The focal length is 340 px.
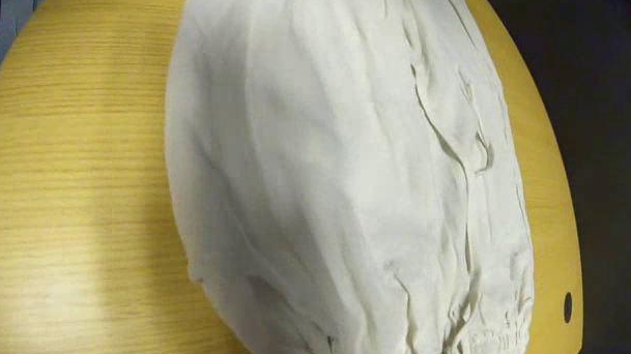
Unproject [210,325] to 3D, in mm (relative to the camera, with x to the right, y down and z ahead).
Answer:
(-44, 67, 118)

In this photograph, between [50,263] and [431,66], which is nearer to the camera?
[50,263]

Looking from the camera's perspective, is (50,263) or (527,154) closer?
(50,263)

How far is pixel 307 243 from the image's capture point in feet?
0.453

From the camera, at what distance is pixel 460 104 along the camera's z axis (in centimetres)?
27.2

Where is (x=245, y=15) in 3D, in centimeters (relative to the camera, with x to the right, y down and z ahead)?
(-3.9, -10.3, 16.1)

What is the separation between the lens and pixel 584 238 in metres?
0.471

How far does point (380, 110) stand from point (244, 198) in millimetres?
113

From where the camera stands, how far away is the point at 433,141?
228 millimetres

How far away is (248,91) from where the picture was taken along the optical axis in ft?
0.487

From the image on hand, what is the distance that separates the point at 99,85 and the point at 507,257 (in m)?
0.323

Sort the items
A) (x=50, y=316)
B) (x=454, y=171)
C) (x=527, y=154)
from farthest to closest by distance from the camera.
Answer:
(x=527, y=154) > (x=454, y=171) > (x=50, y=316)

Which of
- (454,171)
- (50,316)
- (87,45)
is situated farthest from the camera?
(454,171)

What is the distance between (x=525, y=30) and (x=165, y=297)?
877mm

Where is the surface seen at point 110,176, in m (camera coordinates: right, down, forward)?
(-0.082, -0.004, 0.116)

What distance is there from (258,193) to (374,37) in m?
0.174

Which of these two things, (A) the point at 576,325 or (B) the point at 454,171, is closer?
(B) the point at 454,171

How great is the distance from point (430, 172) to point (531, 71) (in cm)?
60.9

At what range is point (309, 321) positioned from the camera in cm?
12.5

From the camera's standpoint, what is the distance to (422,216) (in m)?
0.192

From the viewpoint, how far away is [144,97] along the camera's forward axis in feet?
0.432

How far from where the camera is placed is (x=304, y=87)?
16.9 cm

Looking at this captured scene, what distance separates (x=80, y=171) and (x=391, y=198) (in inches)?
6.06
